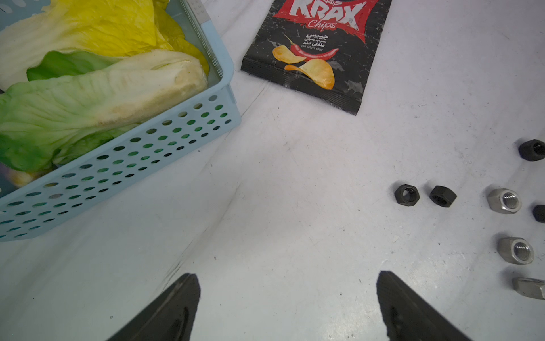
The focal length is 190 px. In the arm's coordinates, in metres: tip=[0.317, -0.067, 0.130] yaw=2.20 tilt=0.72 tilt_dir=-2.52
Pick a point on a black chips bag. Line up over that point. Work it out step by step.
Black chips bag: at (315, 44)
Where the gripper would land: (279, 248)
Error right in the picture ≈ 0.048 m
Error up in the picture ≈ 0.234 m
Picture right, in the arm's axes = (cos(yaw), sin(yaw)) = (cos(2.20), sin(2.20)) = (-0.589, 0.808)
Picture up, in the arm's axes = (-sin(yaw), cos(yaw)) = (-0.808, -0.589)
Move = error right * picture right + error up * picture up = 0.048 * (-0.589, 0.808) + 0.234 * (-0.808, -0.589) = (-0.217, -0.099) m
Target = tip + move = (0.317, -0.067) + (-0.217, -0.099) = (0.100, -0.166) m
Distance to move = sqrt((-0.217)^2 + (-0.099)^2) = 0.239 m
Already lined up (within 0.02 m)? 0.239 >= 0.02, so no
